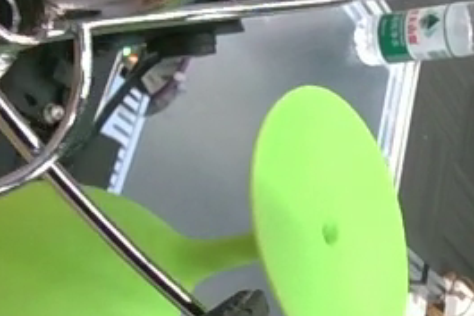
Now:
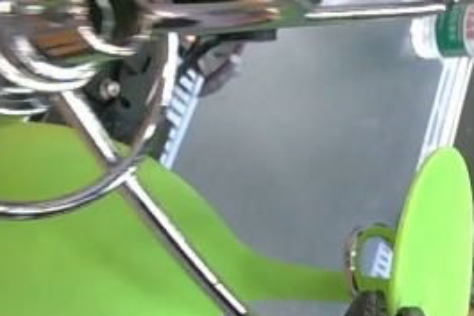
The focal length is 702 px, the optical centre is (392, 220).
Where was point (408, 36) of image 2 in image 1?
[352, 45]
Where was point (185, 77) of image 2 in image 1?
[129, 97]
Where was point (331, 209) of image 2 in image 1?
hidden
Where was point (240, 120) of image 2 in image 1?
[189, 136]
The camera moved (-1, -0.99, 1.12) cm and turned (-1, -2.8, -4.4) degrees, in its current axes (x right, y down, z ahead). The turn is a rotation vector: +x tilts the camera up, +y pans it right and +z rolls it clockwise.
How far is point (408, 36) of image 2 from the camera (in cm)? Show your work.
Same point in image 1: (352, 45)
Lens distortion: small
Corrected for the turn = (352, 45) rotated by (1, 2.8, 4.4) degrees = (400, 31)
Disparity in x = 400 - 408 = -8 px, too small to triangulate
Estimated depth: about 88.3 cm
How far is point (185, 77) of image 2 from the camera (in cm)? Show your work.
Same point in image 1: (129, 97)
Lens distortion: small
Corrected for the turn = (129, 97) rotated by (1, 2.8, 4.4) degrees = (177, 68)
Disparity in y = 68 - 77 = -9 px, too small to triangulate
Estimated depth: about 55.3 cm
